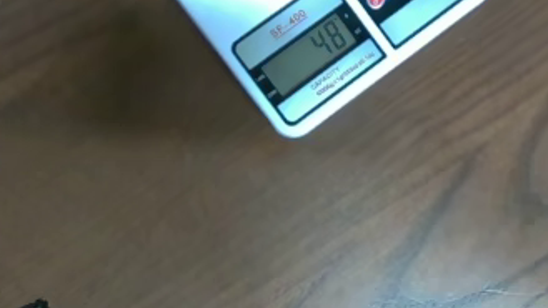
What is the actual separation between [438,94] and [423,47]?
2.9 centimetres

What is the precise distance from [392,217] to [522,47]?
0.127 m

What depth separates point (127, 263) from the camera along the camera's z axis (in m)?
0.305

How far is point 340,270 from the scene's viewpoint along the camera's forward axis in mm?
297

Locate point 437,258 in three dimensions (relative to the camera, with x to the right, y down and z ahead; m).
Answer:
(0.091, 0.059, 0.295)

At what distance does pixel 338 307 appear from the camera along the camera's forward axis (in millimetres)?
295

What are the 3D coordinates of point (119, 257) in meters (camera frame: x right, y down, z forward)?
(-0.084, 0.056, 0.305)

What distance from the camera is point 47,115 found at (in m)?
0.317

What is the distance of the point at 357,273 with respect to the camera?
11.68 inches

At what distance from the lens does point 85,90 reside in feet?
1.043

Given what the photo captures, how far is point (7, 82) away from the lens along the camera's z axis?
32.1cm

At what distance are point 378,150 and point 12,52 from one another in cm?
21.7

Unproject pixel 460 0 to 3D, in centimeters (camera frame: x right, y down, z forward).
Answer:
(10.6, -8.7, 29.7)

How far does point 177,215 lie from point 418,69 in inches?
6.32

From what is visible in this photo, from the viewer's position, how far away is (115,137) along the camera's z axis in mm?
314

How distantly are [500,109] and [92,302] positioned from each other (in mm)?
253

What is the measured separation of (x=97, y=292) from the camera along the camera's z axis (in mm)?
304

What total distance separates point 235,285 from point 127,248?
2.47 inches
